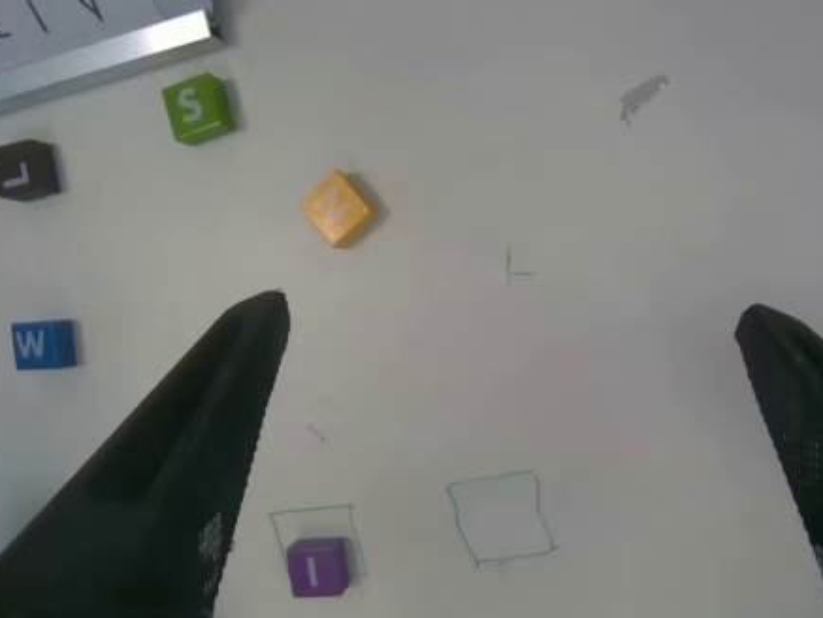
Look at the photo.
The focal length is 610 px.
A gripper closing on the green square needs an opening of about 3.2 centimeters.
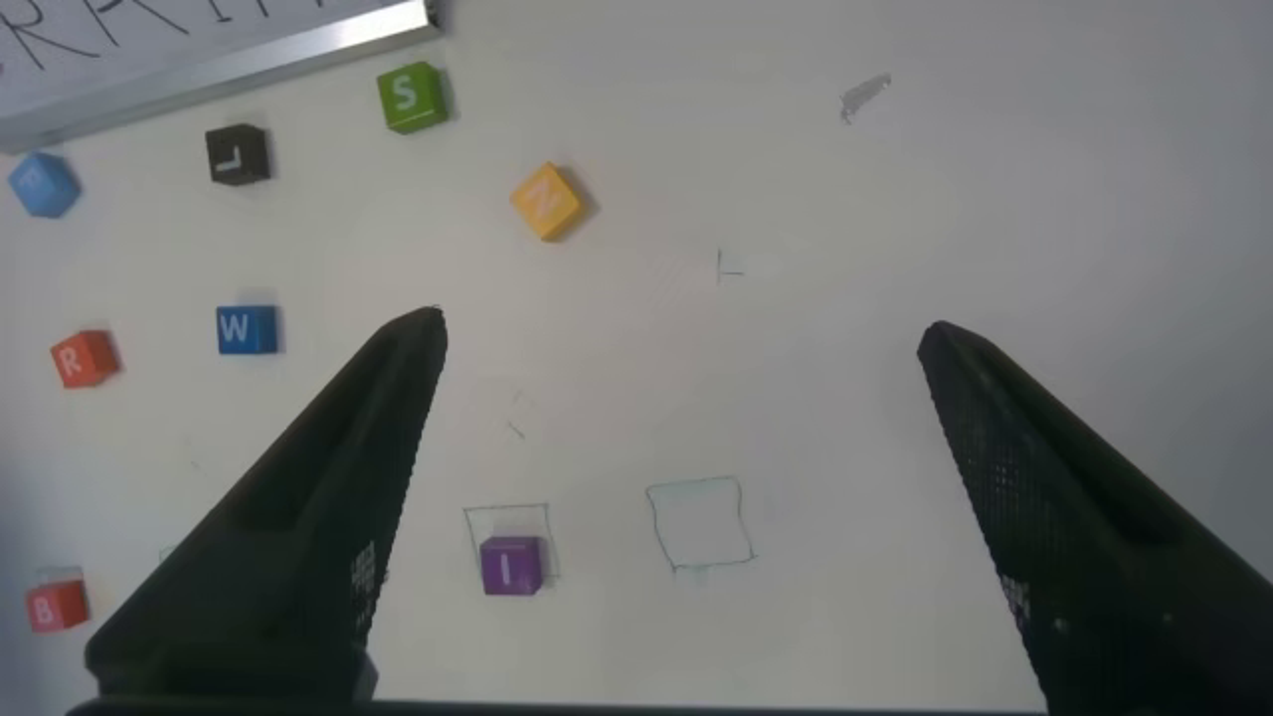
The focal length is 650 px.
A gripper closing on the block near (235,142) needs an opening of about 3.2 centimeters.
